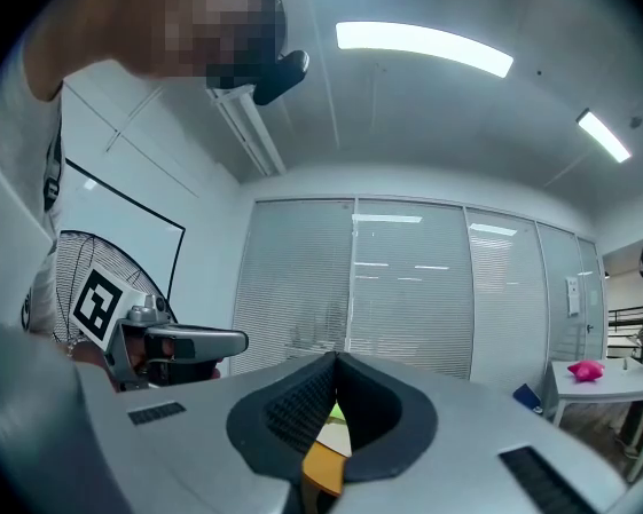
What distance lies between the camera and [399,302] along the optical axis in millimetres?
1411

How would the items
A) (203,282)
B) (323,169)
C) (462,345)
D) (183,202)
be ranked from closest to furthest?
(462,345)
(183,202)
(203,282)
(323,169)

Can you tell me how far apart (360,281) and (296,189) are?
127.5 centimetres

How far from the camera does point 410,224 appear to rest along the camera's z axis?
1584mm

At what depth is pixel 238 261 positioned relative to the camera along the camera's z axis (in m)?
1.846

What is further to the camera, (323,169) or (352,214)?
(323,169)

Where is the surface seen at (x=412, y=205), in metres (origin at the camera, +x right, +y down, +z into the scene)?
(0.939, -0.548, 1.639)

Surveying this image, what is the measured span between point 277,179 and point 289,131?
2.825ft

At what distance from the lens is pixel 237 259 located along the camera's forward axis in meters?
1.858

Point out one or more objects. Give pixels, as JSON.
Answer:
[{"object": "table", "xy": [322, 466]}]

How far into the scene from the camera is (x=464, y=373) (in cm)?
107.7

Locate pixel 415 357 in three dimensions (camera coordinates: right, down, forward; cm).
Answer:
(80.5, 87.4, 123.9)

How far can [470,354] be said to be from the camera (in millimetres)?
1125

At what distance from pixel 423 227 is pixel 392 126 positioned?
1.585 meters

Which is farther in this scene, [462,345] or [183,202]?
[183,202]

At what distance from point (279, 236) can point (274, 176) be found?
0.858m

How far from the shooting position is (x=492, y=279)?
126.7 centimetres

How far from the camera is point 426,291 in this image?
4.549 feet
